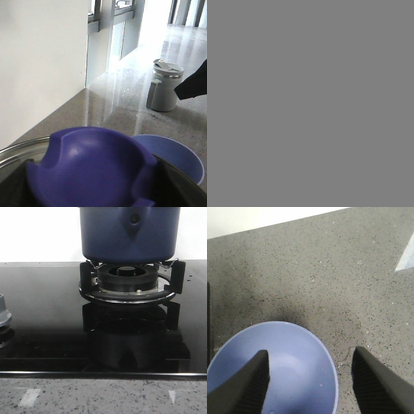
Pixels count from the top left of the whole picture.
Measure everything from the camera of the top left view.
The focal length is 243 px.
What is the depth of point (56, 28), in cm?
56.9
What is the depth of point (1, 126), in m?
0.478
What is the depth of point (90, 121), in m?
0.631
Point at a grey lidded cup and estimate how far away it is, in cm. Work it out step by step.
Position in the image: (164, 86)
Edge pixels: (160, 112), (169, 62)
Size in the image = √((169 − 160)² + (112 − 62)²) = 51 px
Actual size ≈ 14.7 cm
Distance from the camera = focal length × actual size / size in the image = 243 × 14.7 / 51 = 70.0 cm
